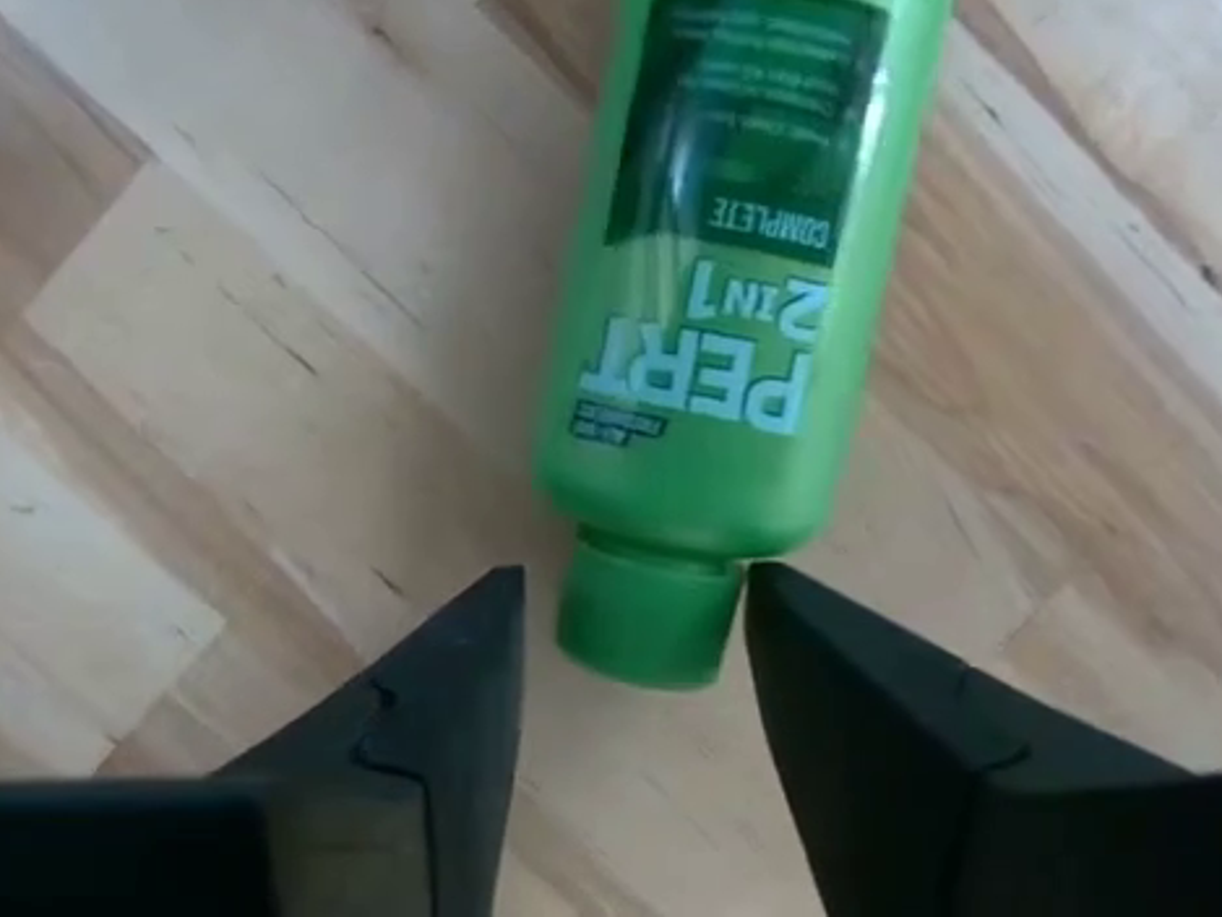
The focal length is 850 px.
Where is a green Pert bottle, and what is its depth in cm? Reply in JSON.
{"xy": [769, 84], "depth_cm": 9.1}
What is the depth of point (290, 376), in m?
0.118
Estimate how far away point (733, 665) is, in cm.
12.5
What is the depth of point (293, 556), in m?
0.121
